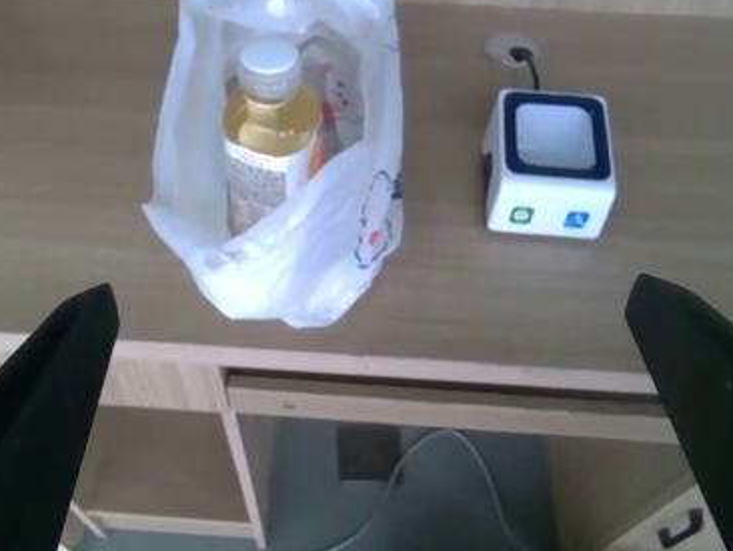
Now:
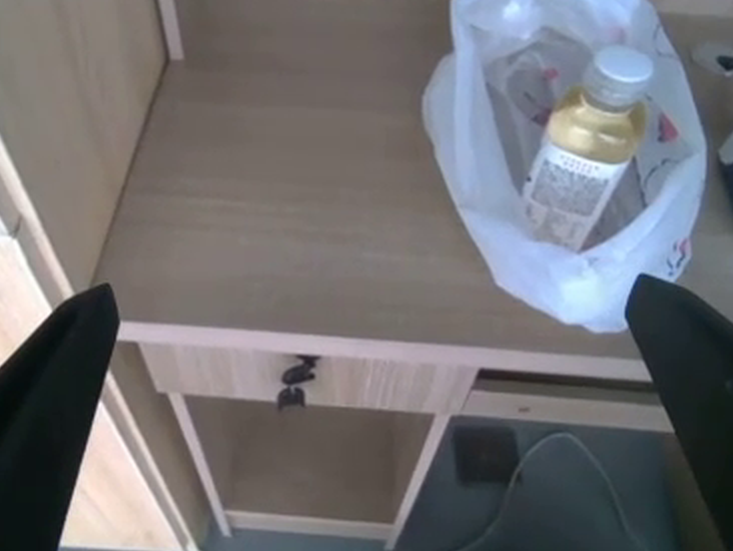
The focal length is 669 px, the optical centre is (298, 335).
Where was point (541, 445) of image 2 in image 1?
[424, 443]
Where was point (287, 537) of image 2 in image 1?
[161, 537]
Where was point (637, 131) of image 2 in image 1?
[302, 122]
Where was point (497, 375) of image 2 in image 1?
[246, 372]
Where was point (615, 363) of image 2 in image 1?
[327, 357]
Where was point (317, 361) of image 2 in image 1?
hidden
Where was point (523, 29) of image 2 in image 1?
[295, 23]
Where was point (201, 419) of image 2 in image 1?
hidden
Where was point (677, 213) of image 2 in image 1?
[337, 204]
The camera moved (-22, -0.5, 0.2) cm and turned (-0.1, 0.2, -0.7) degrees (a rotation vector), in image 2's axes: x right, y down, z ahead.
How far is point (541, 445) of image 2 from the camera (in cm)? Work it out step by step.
Same point in image 1: (424, 443)
Lens distortion: small
Corrected for the turn = (424, 443) rotated by (0.1, -0.2, 0.7) degrees = (420, 443)
Parallax in x = 420 − 541 = -121 px
Pixels from centre = 420 − 298 = 122 px
Depth = (focal length × move right − pixels from centre × move ahead) ÷ parallax = (669 × (-22) − 122 × 0.2) ÷ (-121) = (-14718 − 24.4) ÷ (-121) = -14742.4 ÷ (-121) = 121.8 cm
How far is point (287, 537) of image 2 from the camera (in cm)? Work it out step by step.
Same point in image 1: (161, 537)
Lens distortion: small
Corrected for the turn = (161, 537) rotated by (0.1, -0.2, 0.7) degrees = (156, 534)
Parallax in x = 156 − 287 = -131 px
Pixels from centre = 156 − 298 = -142 px
Depth = (focal length × move right − pixels from centre × move ahead) ÷ parallax = (669 × (-22) − (-142) × 0.2) ÷ (-131) = (-14718 − (-28.4)) ÷ (-131) = -14689.6 ÷ (-131) = 112.1 cm
